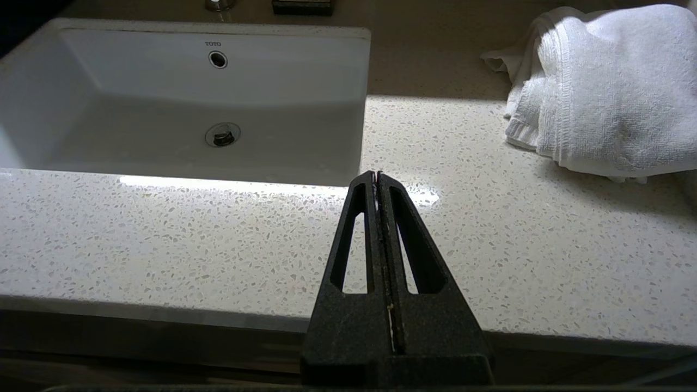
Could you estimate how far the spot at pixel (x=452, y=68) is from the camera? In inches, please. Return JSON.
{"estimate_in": 17.3}
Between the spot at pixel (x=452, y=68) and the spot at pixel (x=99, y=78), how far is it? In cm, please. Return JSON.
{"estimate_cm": 58.7}
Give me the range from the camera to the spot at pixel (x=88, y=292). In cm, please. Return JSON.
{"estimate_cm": 27.2}
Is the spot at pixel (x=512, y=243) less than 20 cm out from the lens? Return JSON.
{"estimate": false}
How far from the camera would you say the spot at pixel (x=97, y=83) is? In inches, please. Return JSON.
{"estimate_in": 23.9}
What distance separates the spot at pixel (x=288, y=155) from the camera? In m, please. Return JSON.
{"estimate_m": 0.550}
